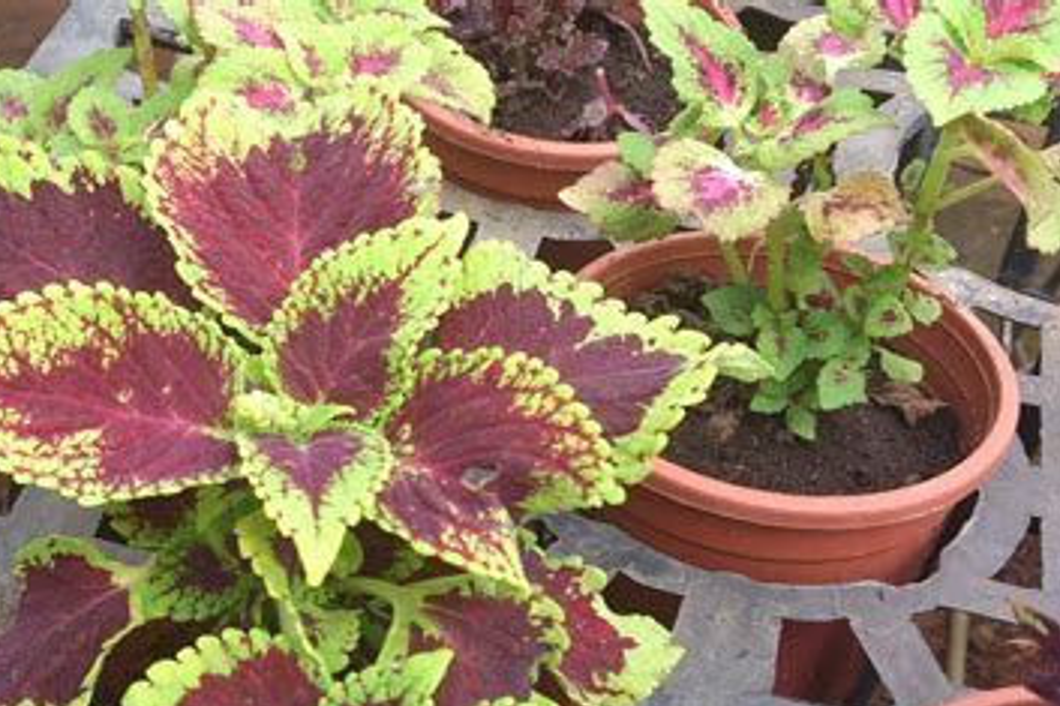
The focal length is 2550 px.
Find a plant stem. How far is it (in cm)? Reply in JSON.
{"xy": [929, 193], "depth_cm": 79.2}
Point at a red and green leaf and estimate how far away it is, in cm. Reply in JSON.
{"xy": [82, 392], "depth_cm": 61.6}
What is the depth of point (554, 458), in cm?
62.0
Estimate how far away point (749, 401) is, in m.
0.85
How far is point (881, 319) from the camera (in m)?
0.81
